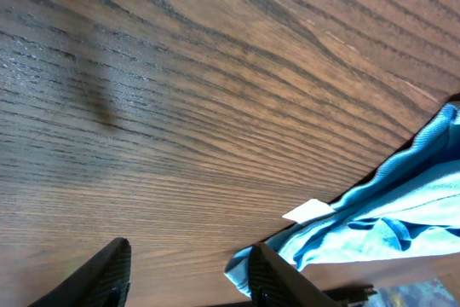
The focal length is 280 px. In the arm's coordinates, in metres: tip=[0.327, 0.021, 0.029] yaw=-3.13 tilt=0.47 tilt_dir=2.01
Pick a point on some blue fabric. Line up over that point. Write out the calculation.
Blue fabric: pixel (407, 191)
Going straight down, the gripper lands at: (170, 163)
Offset right in the image ≈ 0.136 m
Offset up in the image ≈ -0.043 m
Image right, in the arm's axes = (cos(yaw), sin(yaw)) = (cos(-3.13), sin(-3.13)) = (-1.000, -0.012)
Image up, in the arm's axes = (-sin(yaw), cos(yaw)) = (0.012, -1.000)
Move = offset right * image right + offset up * image up = 0.136 * (-1.000, -0.012) + (-0.043) * (0.012, -1.000) = (-0.137, 0.041) m
New position = tip + move = (0.327, 0.021) + (-0.137, 0.041) = (0.190, 0.062) m
Length of the move = sqrt((-0.137)^2 + 0.041^2) = 0.143 m
Lined up already (within 0.02 m)? 0.143 >= 0.02, so no
